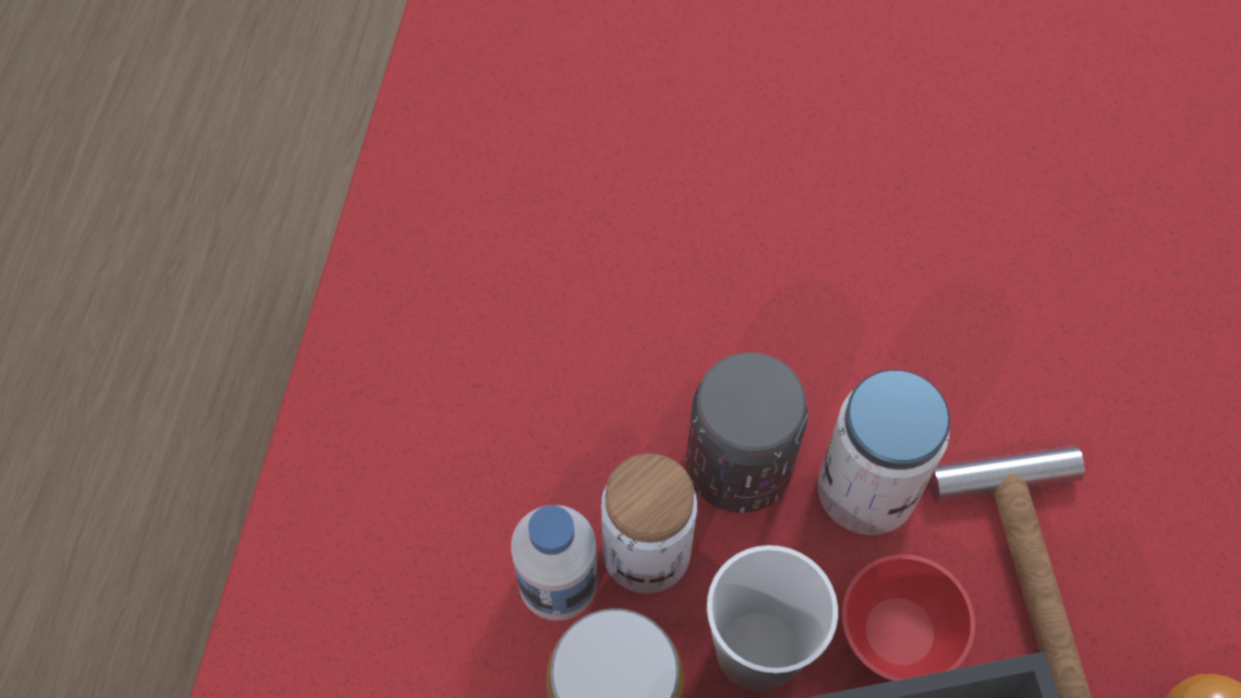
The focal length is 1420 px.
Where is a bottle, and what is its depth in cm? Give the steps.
Position in the image: (555, 562)
Edges: (514, 564), (595, 560)
Apparent span = sqrt((595 - 514)**2 + (564 - 560)**2) = 81 px
Actual span ~ 5.4 cm
Distance = focal length * actual span / apparent span = 1420 * 5.4 / 81 = 94.7 cm
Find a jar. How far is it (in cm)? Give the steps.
Position in the image: (648, 523)
Edges: (602, 523), (694, 523)
Apparent span = 694 - 602 = 92 px
Actual span ~ 6.1 cm
Distance = focal length * actual span / apparent span = 1420 * 6.1 / 92 = 94.2 cm
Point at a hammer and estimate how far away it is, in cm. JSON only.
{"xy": [1026, 542], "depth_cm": 101.9}
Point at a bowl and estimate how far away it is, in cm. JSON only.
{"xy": [907, 617], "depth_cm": 101.5}
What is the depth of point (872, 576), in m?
1.009
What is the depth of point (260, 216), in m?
2.062
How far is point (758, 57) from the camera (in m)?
1.246
